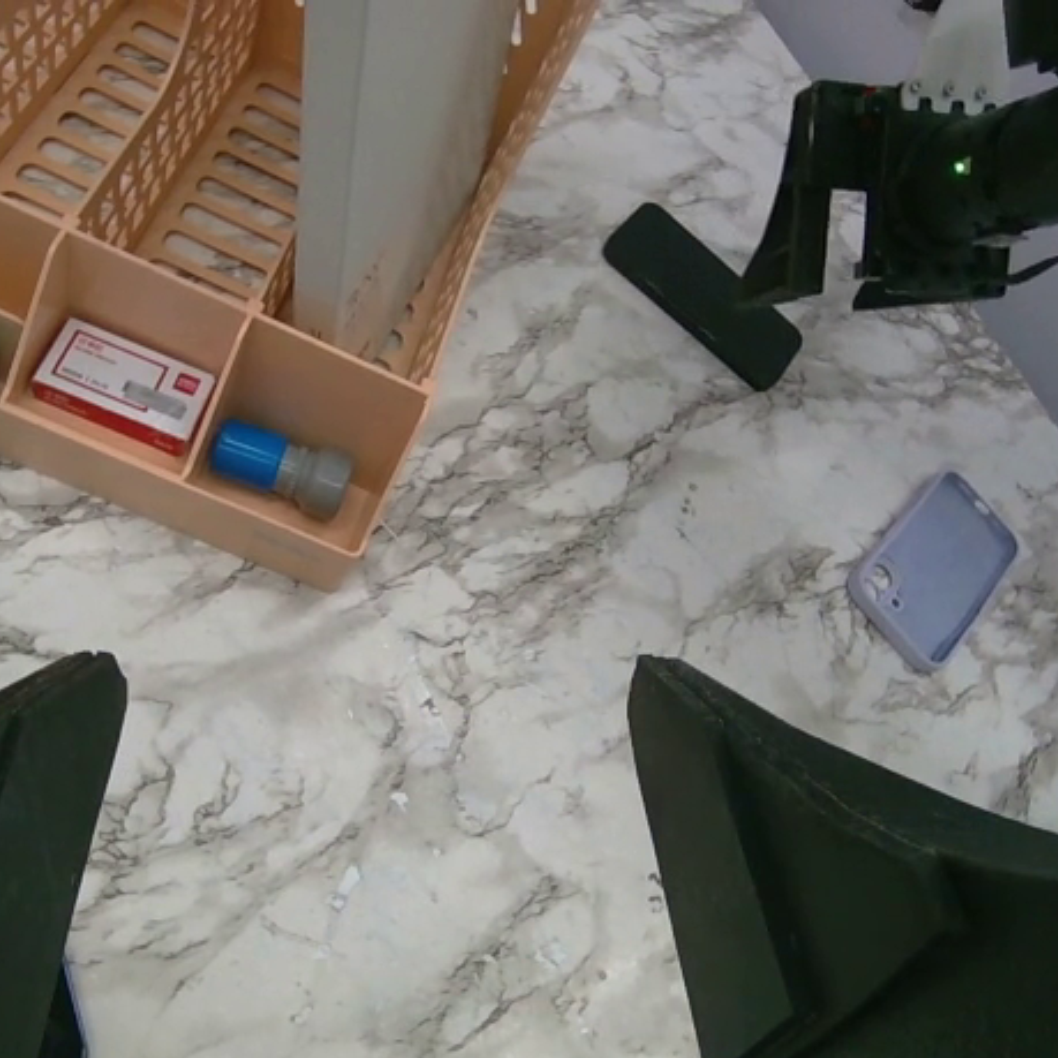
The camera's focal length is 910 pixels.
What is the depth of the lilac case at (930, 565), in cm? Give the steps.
Real span ≈ 7.9 cm
Opposite edges: (890, 531), (982, 611)
Span in pixels = sqrt((982 - 890)^2 + (611 - 531)^2) = 122 px
Distance = focal length * real span / span in pixels = 910 * 7.9 / 122 = 58.9 cm
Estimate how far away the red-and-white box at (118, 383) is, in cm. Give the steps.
Real span ≈ 7.0 cm
Opposite edges: (46, 353), (199, 417)
Span in pixels = sqrt((199 - 46)^2 + (417 - 353)^2) = 166 px
Distance = focal length * real span / span in pixels = 910 * 7.0 / 166 = 38.4 cm
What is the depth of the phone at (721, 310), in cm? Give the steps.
Real span ≈ 14.5 cm
Opposite edges: (623, 225), (787, 367)
Span in pixels = sqrt((787 - 623)^2 + (367 - 225)^2) = 217 px
Distance = focal length * real span / span in pixels = 910 * 14.5 / 217 = 60.8 cm
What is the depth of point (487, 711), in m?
0.432
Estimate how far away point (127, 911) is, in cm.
34.6
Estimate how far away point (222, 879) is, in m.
0.362
